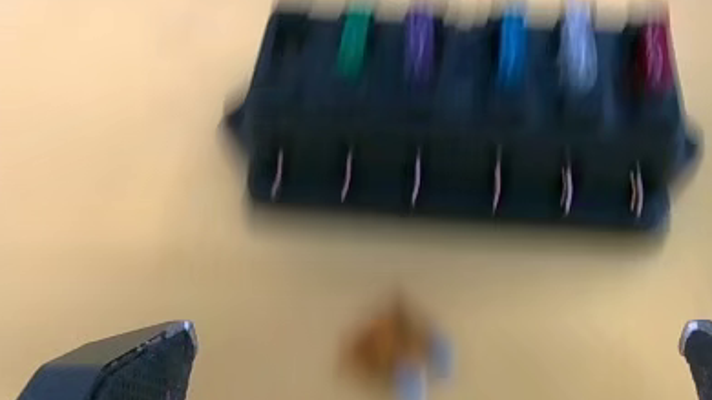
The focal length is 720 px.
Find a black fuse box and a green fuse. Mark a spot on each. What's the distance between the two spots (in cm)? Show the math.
Black fuse box: at (462, 143), depth: about 15.2 cm
Green fuse: at (356, 24), depth: about 16.1 cm
Gap across the image: about 3.6 cm
Depth gap = 16.1 - 15.2 = 0.9 cm
Distance = sqrt(gap across the image^2 + depth gap^2) = sqrt(3.6^2 + 0.9^2) = 3.7 cm
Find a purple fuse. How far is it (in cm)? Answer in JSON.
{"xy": [420, 24], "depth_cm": 16.0}
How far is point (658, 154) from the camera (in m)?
0.149
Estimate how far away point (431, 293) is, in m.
0.154
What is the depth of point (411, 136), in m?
0.153
